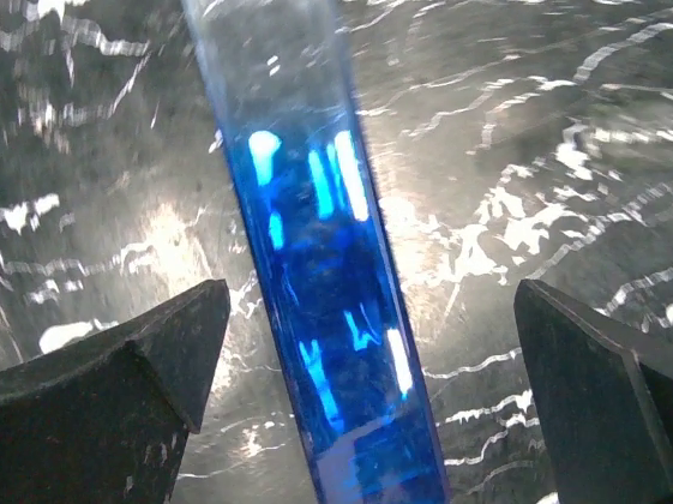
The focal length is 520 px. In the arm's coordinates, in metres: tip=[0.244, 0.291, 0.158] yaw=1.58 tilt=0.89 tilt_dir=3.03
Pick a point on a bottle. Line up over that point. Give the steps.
Bottle: at (262, 18)
Where the gripper would land: (333, 258)
Error right in the image ≈ -0.038 m
Error up in the image ≈ 0.127 m
Image right, in the arm's axes = (cos(yaw), sin(yaw)) = (cos(1.58), sin(1.58)) = (-0.009, 1.000)
Image up, in the arm's axes = (-sin(yaw), cos(yaw)) = (-1.000, -0.009)
Move = error right * image right + error up * image up = -0.038 * (-0.009, 1.000) + 0.127 * (-1.000, -0.009) = (-0.127, -0.039) m
New position = tip + move = (0.244, 0.291) + (-0.127, -0.039) = (0.117, 0.252) m
Distance to move = sqrt((-0.127)^2 + (-0.039)^2) = 0.133 m
Lined up already (within 0.02 m)? 0.133 >= 0.02, so no
